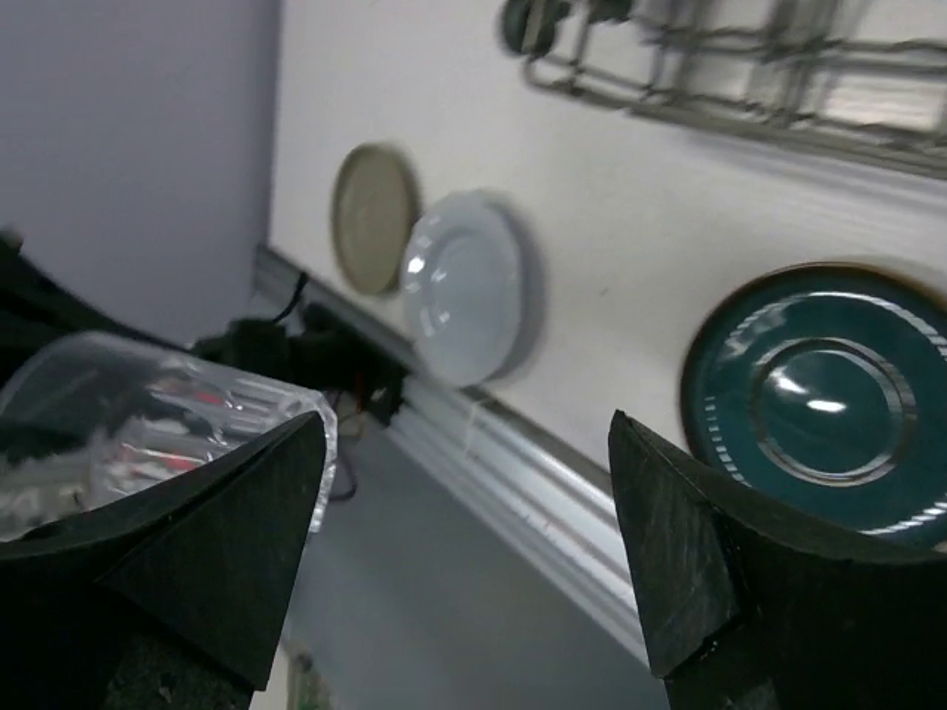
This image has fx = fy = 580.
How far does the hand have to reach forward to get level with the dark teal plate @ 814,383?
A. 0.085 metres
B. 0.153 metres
A
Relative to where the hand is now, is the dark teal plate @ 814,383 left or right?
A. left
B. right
B
